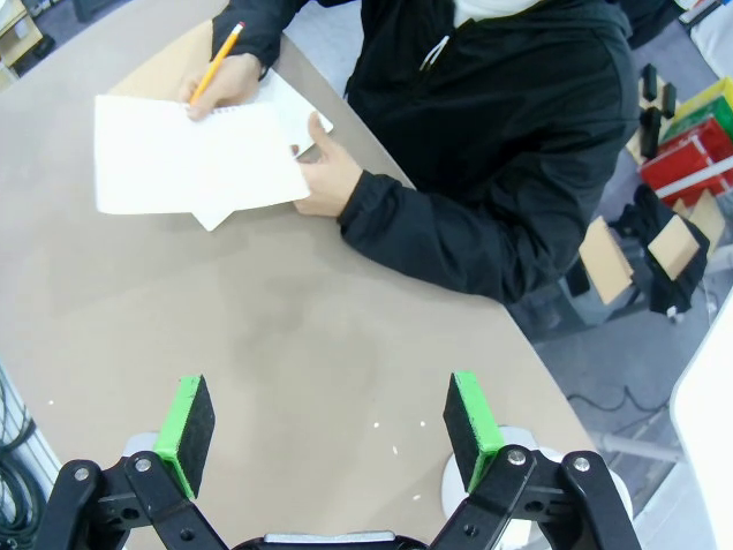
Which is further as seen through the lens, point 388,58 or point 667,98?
point 667,98

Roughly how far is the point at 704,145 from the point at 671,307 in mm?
1028

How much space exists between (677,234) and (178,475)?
4.940 ft

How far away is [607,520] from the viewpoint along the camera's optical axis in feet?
0.223

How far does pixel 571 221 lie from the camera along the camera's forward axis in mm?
445

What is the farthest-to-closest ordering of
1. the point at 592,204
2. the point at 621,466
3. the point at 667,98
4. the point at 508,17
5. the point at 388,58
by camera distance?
the point at 667,98 → the point at 621,466 → the point at 388,58 → the point at 592,204 → the point at 508,17

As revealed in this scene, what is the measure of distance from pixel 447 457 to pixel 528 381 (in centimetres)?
14.7

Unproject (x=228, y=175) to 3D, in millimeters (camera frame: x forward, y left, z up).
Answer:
(410, 142, 103)

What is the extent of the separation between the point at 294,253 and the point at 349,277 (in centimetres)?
7.2

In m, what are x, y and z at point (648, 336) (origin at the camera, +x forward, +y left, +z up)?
(1.585, -1.277, -0.269)

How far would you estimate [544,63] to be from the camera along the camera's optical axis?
1.238ft

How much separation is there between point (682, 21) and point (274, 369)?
3675 mm

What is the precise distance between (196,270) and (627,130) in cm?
51.8

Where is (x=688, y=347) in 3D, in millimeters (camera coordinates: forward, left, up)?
(1632, -1611, -352)

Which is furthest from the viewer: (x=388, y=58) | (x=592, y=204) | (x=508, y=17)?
(x=388, y=58)

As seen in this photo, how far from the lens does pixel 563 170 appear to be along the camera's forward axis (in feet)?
1.354

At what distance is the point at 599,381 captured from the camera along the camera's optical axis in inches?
58.70

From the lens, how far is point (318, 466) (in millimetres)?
457

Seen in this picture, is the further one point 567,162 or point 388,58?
point 388,58

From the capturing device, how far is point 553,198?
43.6 cm

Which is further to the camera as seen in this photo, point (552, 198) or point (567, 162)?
point (552, 198)

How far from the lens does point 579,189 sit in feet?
1.373

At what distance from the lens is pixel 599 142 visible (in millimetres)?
385
